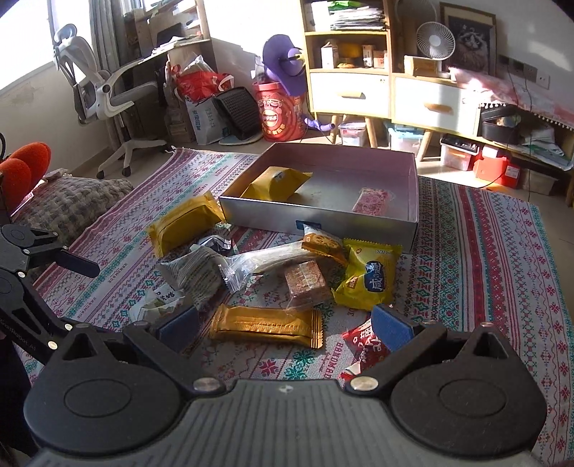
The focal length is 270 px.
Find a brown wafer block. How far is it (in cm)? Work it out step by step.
Location: (307, 284)
Endpoints: (298, 264), (310, 308)
Size in the image = √((310 − 298)² + (308 − 264)²) = 46 px
Physical size ≈ 4.6 cm
Distance from the camera = focal length × physical size / size in the image = 270 × 4.6 / 46 = 27.0 cm
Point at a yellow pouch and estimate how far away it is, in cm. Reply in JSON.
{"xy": [370, 277], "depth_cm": 23.3}
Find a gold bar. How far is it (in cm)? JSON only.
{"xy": [266, 327], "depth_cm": 22.9}
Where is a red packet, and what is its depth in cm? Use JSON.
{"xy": [362, 345], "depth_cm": 18.7}
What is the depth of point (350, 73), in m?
0.956
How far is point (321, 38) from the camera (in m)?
0.951
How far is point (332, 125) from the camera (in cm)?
117.2
